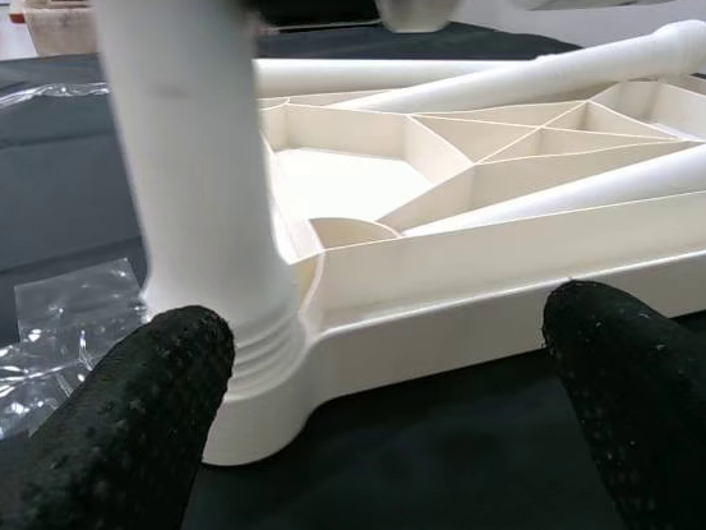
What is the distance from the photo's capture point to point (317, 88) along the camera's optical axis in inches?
15.58

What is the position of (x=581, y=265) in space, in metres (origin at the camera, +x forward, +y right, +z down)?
(0.185, 0.082, 0.000)

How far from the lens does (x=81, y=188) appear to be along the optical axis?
0.343 meters

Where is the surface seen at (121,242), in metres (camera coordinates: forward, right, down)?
(0.287, -0.128, -0.013)

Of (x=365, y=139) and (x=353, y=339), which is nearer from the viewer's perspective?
(x=353, y=339)

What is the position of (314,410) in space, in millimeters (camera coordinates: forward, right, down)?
(184, -14, 52)

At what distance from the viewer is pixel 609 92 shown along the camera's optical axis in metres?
0.427

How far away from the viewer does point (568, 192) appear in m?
0.217

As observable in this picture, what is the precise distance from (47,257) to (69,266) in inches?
0.68

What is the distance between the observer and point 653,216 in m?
0.194

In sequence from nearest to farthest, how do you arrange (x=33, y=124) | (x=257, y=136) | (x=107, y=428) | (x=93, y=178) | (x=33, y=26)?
(x=107, y=428), (x=257, y=136), (x=93, y=178), (x=33, y=124), (x=33, y=26)

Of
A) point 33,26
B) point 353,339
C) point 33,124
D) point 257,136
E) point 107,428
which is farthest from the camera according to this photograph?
point 33,26

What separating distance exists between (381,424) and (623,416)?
0.115 m

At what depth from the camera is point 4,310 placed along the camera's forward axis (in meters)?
0.234

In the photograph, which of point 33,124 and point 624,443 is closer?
point 624,443

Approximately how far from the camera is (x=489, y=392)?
0.627ft

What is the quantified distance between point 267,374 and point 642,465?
0.104 metres

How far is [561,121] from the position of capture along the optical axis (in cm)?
36.9

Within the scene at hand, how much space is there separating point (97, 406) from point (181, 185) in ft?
0.247

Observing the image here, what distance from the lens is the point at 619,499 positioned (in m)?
0.075

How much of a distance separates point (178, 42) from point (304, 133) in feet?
0.850

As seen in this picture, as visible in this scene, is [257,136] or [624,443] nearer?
[624,443]

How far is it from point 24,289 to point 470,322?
0.687 feet
